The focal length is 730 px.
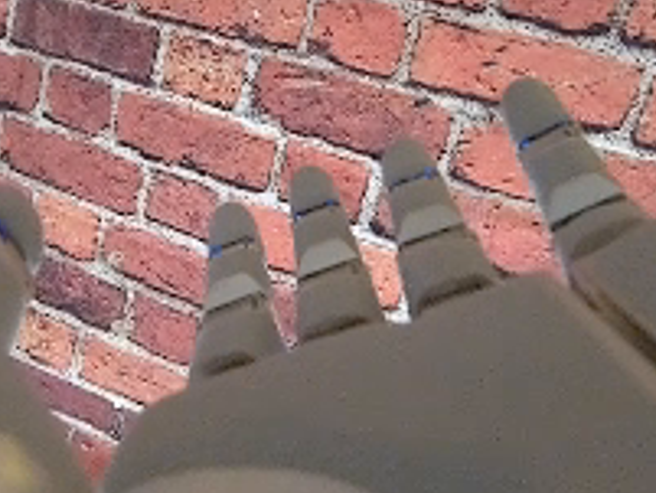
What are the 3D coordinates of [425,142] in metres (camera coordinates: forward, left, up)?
(0.675, -0.085, 0.090)

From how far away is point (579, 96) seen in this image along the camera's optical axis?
638 mm

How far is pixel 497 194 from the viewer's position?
0.674 meters

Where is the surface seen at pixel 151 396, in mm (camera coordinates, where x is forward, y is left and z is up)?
(834, 207, -156)

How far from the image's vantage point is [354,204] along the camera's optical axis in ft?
2.321

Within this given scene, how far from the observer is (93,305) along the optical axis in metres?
0.819

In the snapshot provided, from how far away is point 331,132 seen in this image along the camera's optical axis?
0.693 metres

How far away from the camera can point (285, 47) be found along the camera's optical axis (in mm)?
681

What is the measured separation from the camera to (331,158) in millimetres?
700

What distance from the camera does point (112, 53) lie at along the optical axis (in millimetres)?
725

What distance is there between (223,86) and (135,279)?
0.228m

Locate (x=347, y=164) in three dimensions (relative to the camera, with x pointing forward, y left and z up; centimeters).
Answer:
(69.8, -1.4, 7.4)

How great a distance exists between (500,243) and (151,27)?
0.388 m

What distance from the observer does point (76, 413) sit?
2.857 ft
